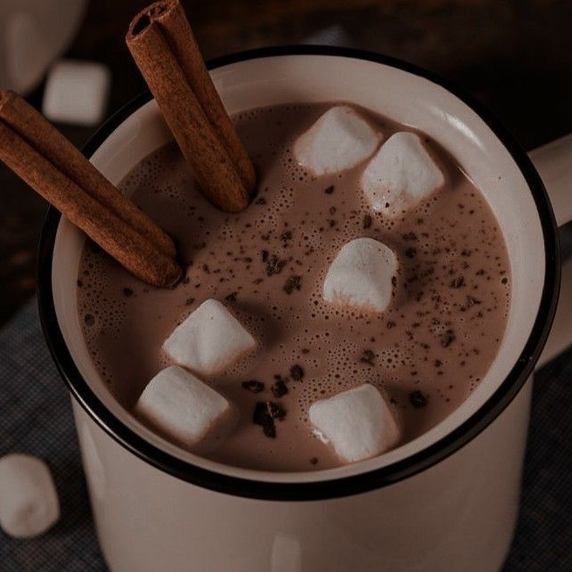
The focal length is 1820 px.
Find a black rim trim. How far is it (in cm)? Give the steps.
Pixel: (337, 484)
Endpoints: (69, 388), (558, 266)
Size in the image = sqrt((558 - 69)^2 + (388 - 266)^2) = 504 px
Real size ≈ 8.0 cm
Distance = focal length * real size / size in the image = 1820 * 8.0 / 504 = 28.9 cm
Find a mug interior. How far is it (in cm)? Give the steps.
Pixel: (389, 103)
Endpoints: (54, 246), (528, 189)
Size in the image = sqrt((528 - 54)^2 + (246 - 189)^2) = 477 px
Real size ≈ 8.5 cm
Distance = focal length * real size / size in the image = 1820 * 8.5 / 477 = 32.4 cm
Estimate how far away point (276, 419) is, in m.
0.30
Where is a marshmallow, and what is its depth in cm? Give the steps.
Pixel: (185, 409)
Endpoints: (145, 388), (228, 431)
Size in the image = sqrt((228 - 145)^2 + (431 - 388)^2) = 93 px
Real size ≈ 1.5 cm
Distance = focal length * real size / size in the image = 1820 * 1.5 / 93 = 29.4 cm
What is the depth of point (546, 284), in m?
0.30
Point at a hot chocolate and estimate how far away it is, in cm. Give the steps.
Pixel: (291, 293)
Endpoints: (77, 282), (509, 300)
Size in the image = sqrt((509 - 77)^2 + (300 - 282)^2) = 432 px
Real size ≈ 7.5 cm
Distance = focal length * real size / size in the image = 1820 * 7.5 / 432 = 31.6 cm
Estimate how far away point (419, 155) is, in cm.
32.5
